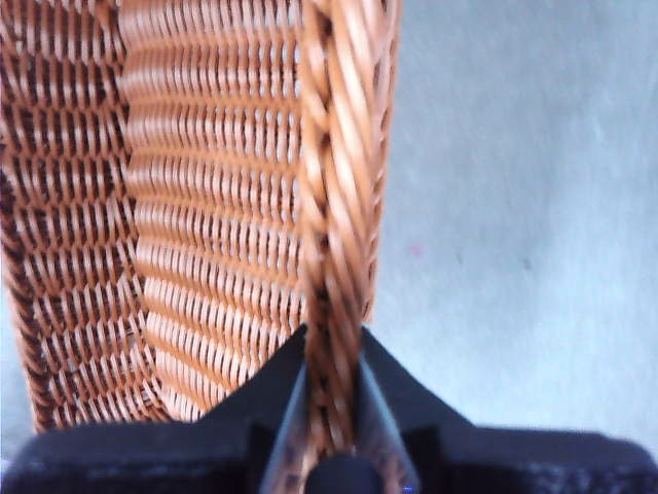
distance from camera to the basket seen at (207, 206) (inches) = 8
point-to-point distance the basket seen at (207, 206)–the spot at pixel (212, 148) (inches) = 1
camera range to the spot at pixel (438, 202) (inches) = 16
